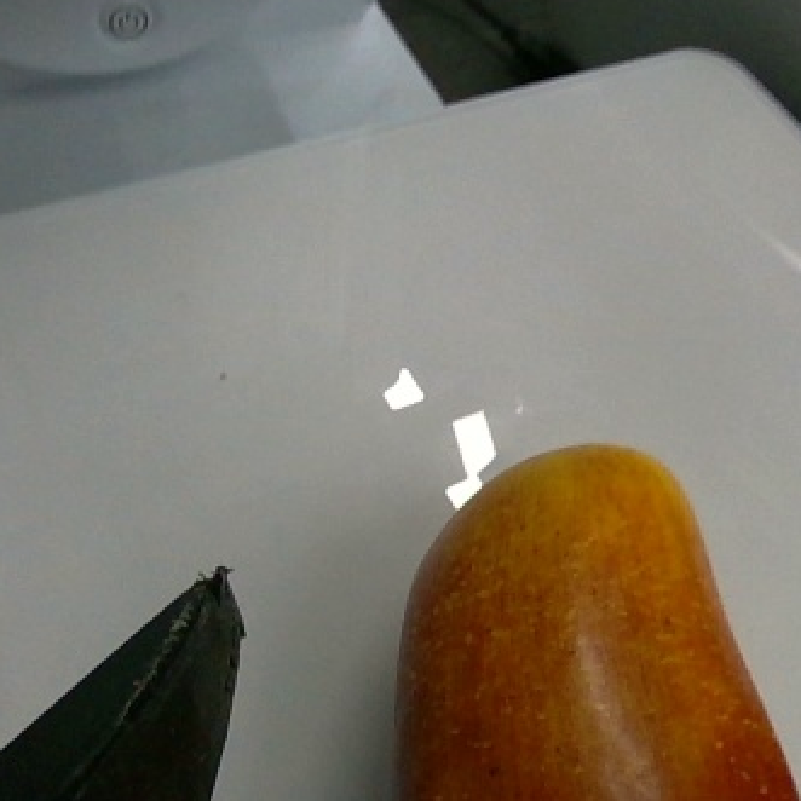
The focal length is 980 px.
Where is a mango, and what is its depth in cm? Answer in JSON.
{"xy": [598, 785], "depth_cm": 13.1}
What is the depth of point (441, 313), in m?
0.247
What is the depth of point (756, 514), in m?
0.231
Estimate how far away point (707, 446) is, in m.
0.240
